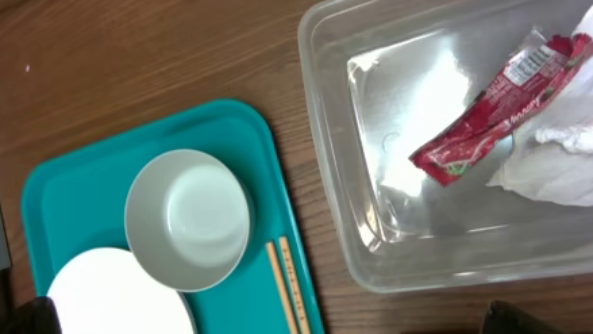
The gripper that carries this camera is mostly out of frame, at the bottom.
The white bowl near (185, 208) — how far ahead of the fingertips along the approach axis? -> Roughly 28.9 centimeters.
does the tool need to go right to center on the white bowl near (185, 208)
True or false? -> False.
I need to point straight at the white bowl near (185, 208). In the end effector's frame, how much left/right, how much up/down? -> 8.0 centimeters left, 14.3 centimeters down.
